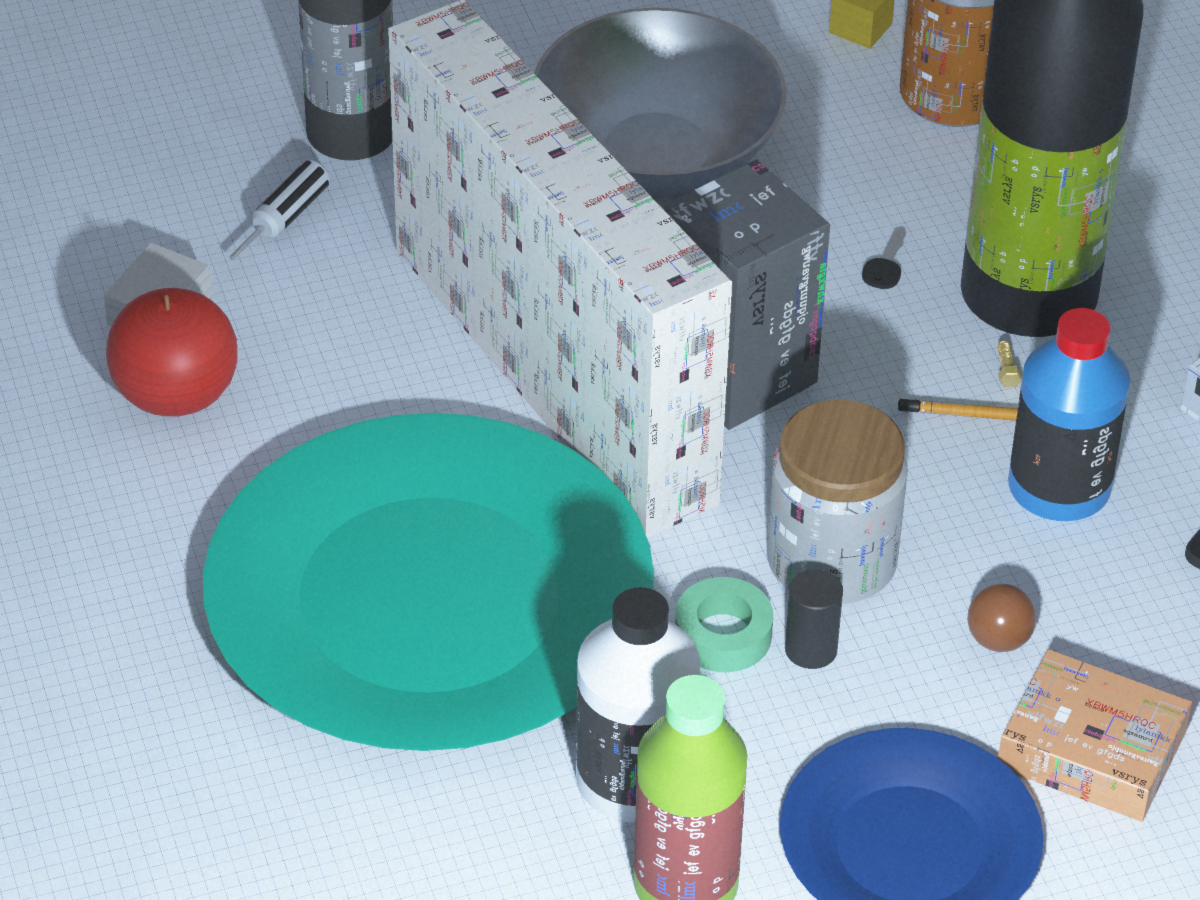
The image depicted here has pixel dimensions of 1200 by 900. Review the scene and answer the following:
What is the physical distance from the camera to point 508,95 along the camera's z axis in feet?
7.008

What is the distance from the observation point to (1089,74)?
211.3cm

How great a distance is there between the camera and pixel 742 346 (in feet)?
7.086

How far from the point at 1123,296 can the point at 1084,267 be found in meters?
0.069

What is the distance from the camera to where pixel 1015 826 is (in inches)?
78.12

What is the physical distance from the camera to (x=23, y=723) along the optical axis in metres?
2.041

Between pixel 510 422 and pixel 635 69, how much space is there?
12.60 inches

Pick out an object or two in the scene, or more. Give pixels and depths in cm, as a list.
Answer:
- box (559,265): 209.5 cm

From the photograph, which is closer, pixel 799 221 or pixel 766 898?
pixel 766 898

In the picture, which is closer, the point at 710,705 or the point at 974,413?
the point at 710,705

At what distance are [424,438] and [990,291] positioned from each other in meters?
0.370

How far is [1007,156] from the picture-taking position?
217.3 cm

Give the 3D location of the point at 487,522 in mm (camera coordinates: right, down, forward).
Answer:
(-67, 43, 2147)

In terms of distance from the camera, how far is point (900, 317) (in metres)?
2.278

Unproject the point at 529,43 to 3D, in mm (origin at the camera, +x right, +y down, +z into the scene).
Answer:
(-48, -277, 2457)

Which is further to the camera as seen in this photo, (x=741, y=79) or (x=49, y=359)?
(x=741, y=79)

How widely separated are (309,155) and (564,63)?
0.179 meters

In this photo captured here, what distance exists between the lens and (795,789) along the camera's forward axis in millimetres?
1995
